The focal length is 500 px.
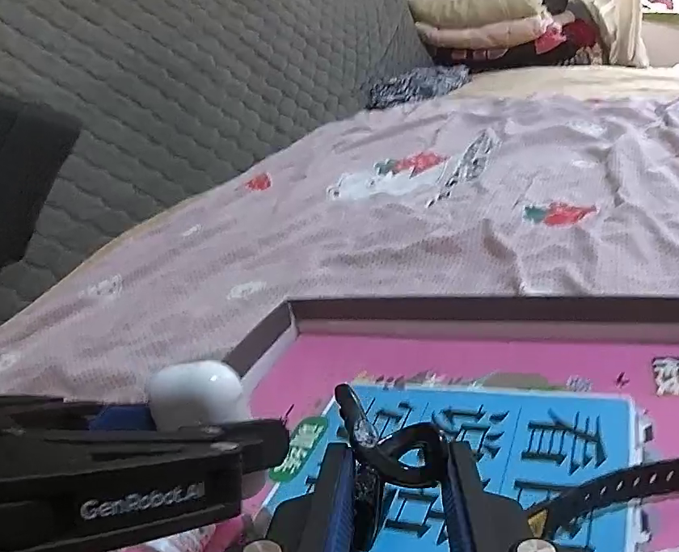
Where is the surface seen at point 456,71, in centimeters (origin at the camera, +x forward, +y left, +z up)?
(151.3, -36.5, 68.5)

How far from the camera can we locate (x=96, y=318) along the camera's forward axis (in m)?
0.48

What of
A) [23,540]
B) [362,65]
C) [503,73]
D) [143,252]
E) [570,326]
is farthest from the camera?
[503,73]

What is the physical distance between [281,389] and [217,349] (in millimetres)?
82

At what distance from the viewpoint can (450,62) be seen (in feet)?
5.84

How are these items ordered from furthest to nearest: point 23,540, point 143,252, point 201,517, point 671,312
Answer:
1. point 143,252
2. point 671,312
3. point 201,517
4. point 23,540

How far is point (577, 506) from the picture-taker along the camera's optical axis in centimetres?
15.6

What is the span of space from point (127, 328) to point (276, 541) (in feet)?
1.35

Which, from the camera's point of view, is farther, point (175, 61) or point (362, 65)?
point (362, 65)

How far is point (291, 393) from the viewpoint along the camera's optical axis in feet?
0.99

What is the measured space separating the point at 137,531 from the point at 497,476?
0.528ft

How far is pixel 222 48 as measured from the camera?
0.97m

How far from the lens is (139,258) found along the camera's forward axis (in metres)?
0.61

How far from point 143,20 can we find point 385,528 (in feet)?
3.13

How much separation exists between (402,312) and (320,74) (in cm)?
107.5

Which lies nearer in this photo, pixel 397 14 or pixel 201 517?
pixel 201 517

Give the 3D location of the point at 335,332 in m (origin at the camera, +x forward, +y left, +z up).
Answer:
(0.347, 0.003, -0.040)

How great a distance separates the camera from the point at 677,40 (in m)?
2.04

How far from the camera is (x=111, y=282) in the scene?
56.4 centimetres

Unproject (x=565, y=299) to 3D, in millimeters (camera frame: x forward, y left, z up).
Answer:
(266, -130, -12)

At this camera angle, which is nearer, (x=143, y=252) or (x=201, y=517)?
(x=201, y=517)

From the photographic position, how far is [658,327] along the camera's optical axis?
0.24 m

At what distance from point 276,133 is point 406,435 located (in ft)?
3.43
